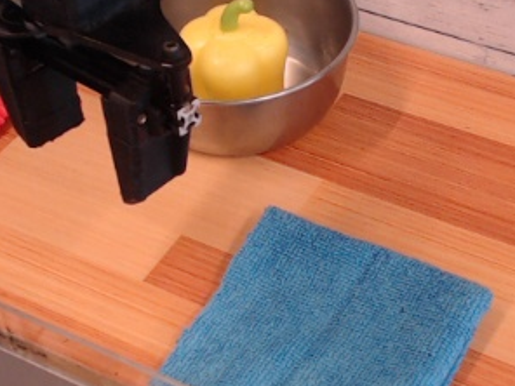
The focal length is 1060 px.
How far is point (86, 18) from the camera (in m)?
0.341
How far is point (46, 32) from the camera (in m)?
0.346
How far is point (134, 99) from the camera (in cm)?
33.9
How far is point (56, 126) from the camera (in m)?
0.408
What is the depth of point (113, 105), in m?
0.343
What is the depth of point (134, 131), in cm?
34.5
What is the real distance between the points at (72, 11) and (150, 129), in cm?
4.5
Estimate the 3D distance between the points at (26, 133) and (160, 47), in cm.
9.0
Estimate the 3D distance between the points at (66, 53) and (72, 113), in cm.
5.0
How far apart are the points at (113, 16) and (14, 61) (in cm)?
5.2
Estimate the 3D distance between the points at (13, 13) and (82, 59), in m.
0.034
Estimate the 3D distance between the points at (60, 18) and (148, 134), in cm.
4.7
